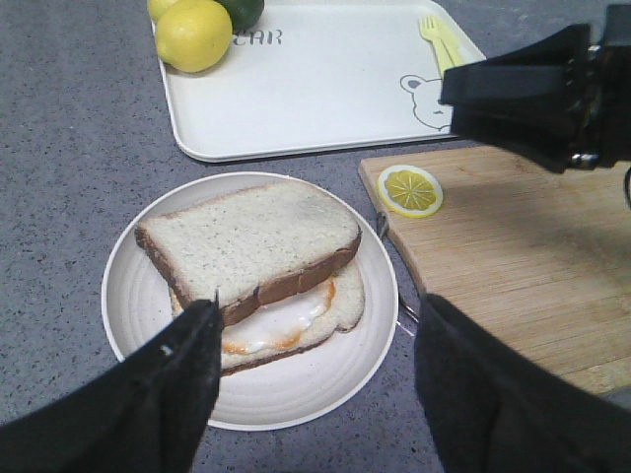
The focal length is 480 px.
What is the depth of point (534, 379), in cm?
7.6
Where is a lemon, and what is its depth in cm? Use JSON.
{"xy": [408, 189], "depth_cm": 42.1}
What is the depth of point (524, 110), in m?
0.253
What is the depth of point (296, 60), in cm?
54.9
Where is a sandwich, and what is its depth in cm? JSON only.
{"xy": [272, 246], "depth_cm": 32.4}
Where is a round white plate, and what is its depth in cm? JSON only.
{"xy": [294, 389], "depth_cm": 31.1}
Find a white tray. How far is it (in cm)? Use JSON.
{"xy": [312, 81], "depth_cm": 53.0}
